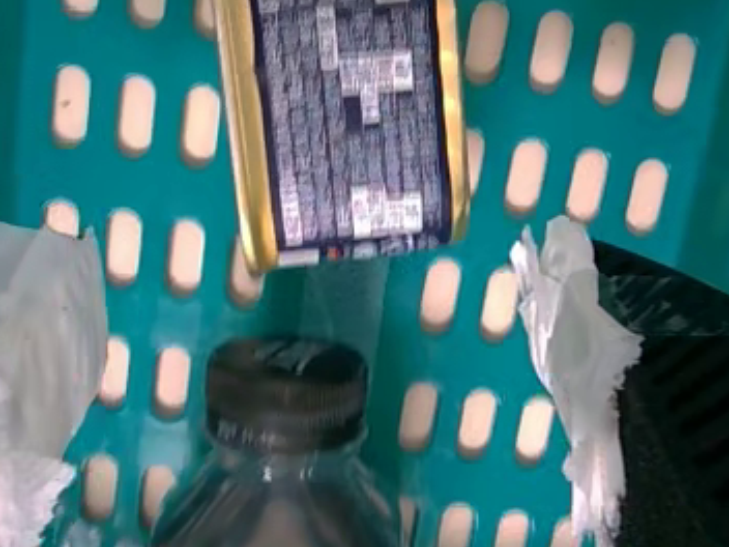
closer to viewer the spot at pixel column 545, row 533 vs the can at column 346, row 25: can at column 346, row 25
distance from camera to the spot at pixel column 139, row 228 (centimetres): 22.5
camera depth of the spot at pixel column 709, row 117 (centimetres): 22.4
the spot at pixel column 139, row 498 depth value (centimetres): 24.4
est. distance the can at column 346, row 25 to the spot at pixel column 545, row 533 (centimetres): 16.9
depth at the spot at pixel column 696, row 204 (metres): 0.229
